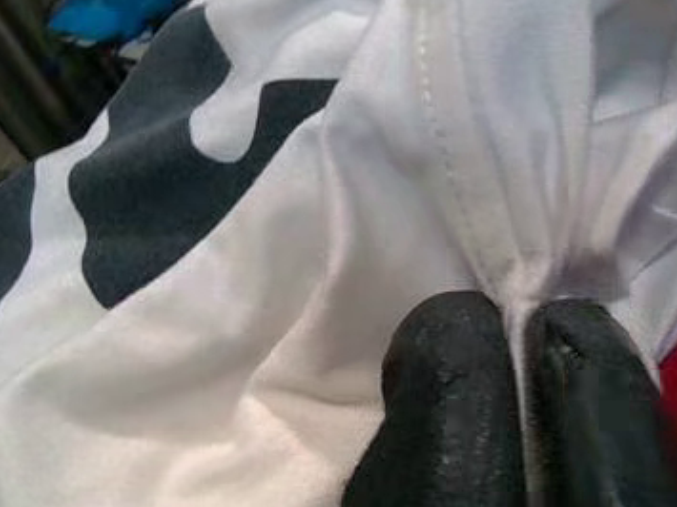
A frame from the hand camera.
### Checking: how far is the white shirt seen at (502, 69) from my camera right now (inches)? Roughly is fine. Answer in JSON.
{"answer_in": 4}

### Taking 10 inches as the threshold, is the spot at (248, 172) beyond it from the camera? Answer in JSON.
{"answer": false}

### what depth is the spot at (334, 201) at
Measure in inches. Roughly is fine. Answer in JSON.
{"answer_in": 4}

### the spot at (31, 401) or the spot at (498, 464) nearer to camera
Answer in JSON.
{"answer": "spot at (498, 464)"}

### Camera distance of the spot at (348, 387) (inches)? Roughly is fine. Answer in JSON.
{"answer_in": 4}

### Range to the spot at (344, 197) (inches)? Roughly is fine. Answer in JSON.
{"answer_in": 4}

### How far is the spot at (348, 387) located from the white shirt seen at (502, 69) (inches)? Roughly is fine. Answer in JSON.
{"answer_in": 2}

